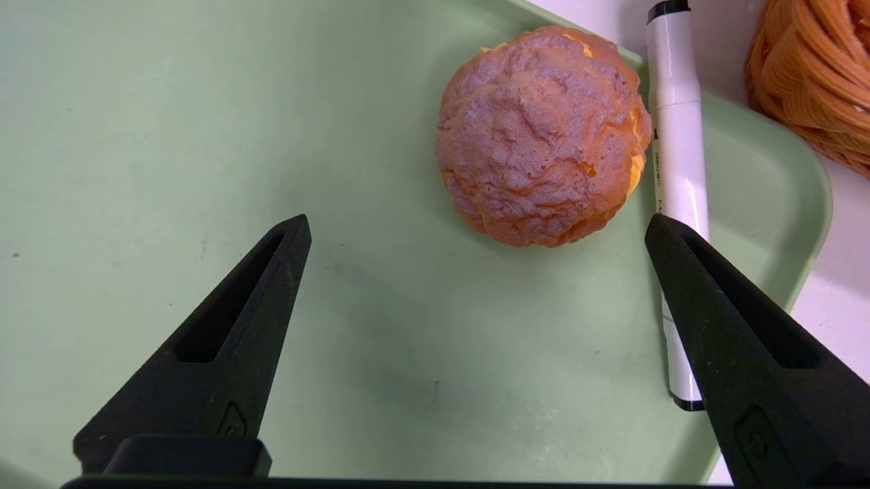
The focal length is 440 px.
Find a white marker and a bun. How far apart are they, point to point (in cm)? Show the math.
White marker: pixel (676, 170), depth ≈ 15.8 cm
Bun: pixel (540, 136), depth ≈ 12.2 cm
Difference in the image plane ≈ 5.8 cm
Depth difference = 15.8 - 12.2 = 3.6 cm
Distance = √(difference in the image plane² + depth difference²) = √(5.8² + 3.6²) = 6.8 cm
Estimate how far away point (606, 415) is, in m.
0.181
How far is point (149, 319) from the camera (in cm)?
18.2
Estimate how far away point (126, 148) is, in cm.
18.2
